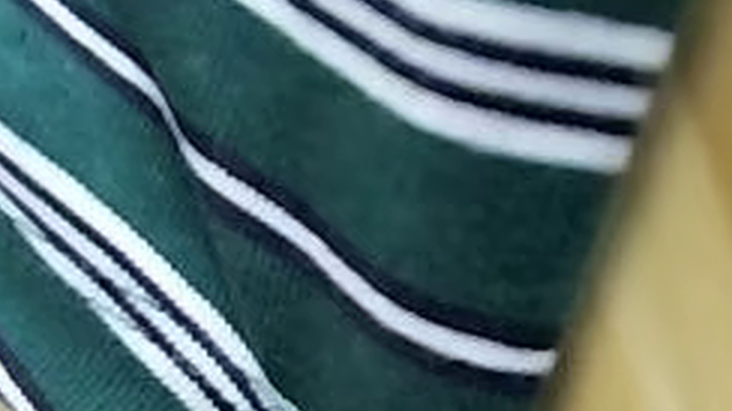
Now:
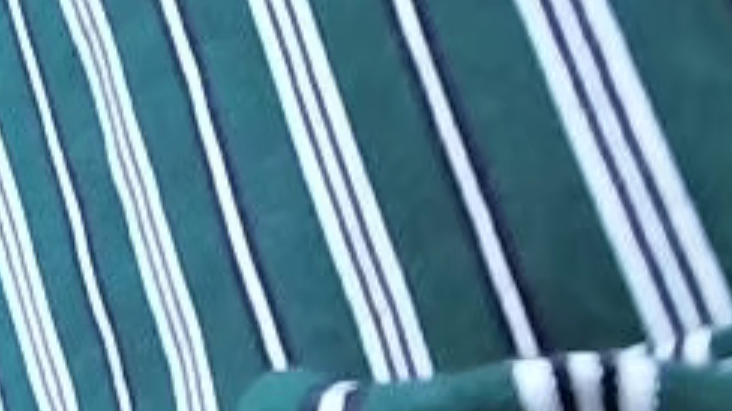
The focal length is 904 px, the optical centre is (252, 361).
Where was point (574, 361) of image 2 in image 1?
moved
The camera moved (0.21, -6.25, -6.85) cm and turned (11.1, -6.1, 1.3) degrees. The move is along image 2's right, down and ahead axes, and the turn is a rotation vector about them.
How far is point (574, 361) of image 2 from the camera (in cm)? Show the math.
In image 1: it moved, so can't triangulate
Depth ≈ 7.9 cm
